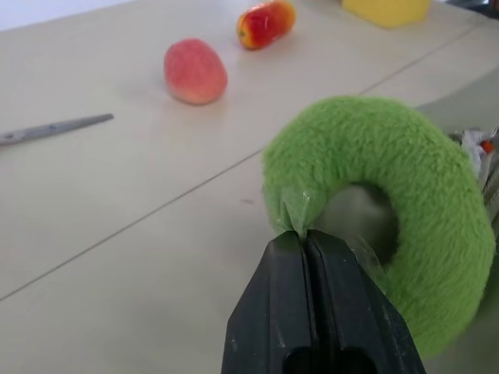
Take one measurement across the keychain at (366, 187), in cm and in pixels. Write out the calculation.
True span: about 6.5 cm
Opposite edges: (290, 123), (485, 288)
Span in the image = sqrt((485 - 290)^2 + (288 - 123)^2) = 255 px
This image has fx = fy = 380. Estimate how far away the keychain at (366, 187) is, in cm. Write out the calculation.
Distance from the camera = focal length * true span / span in the image = 380 * 6.5 / 255 = 9.7 cm
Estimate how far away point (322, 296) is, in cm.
7.0
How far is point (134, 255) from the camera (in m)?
0.257
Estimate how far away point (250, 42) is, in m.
0.459
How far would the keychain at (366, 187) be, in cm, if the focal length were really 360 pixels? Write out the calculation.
Distance from the camera = focal length * true span / span in the image = 360 * 6.5 / 255 = 9.2 cm
